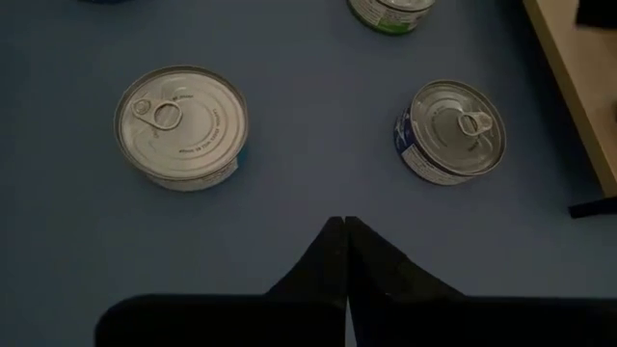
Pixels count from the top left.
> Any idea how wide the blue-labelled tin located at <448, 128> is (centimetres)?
approximately 8.3 cm
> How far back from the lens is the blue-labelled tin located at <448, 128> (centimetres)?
approximately 25.3 cm
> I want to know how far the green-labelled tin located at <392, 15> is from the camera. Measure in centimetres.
approximately 29.0 cm
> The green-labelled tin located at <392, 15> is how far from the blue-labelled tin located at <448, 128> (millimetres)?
approximately 122 mm
